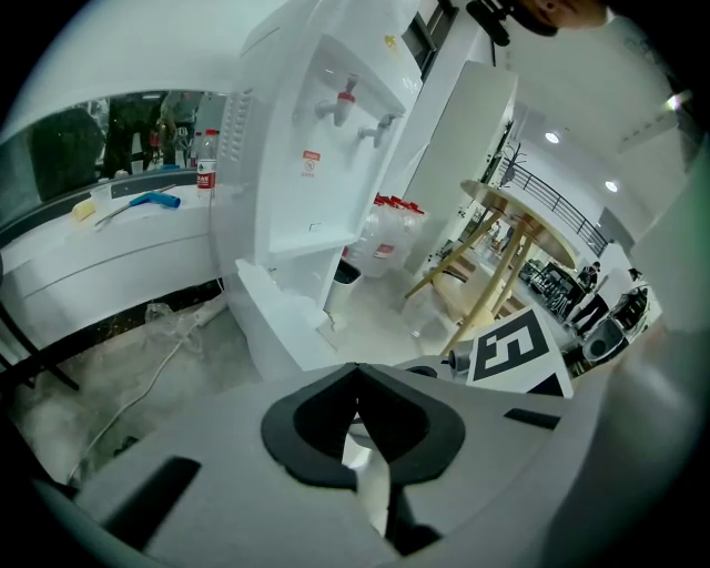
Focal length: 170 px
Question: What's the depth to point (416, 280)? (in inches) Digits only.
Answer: 52.7

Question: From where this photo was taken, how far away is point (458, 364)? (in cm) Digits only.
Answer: 11.9

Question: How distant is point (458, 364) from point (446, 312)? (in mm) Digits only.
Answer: 1187

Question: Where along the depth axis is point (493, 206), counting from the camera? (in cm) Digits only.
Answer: 58.3

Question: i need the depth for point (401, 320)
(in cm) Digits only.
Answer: 89.0

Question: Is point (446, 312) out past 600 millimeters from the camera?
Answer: Yes

